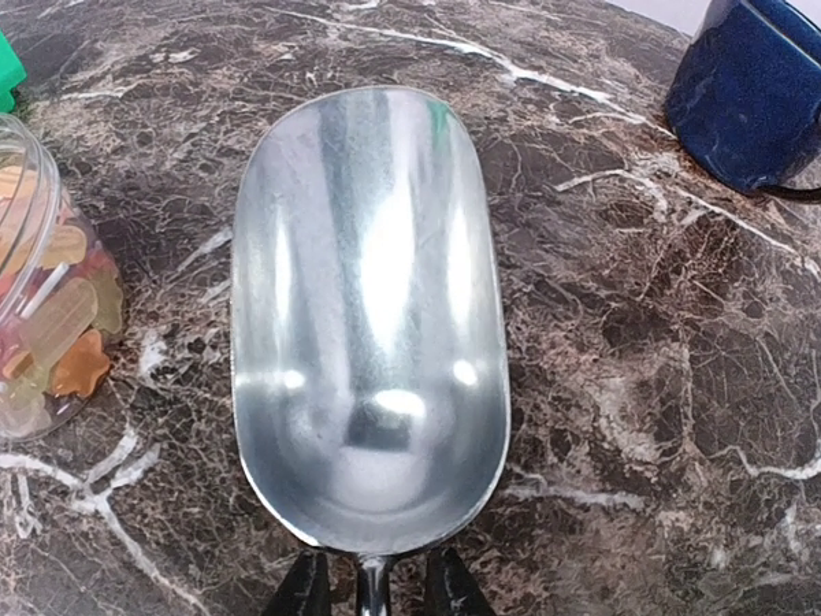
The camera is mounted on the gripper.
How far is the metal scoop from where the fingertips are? 0.040 metres
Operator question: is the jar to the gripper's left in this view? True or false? True
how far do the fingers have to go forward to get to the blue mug 0.113 metres
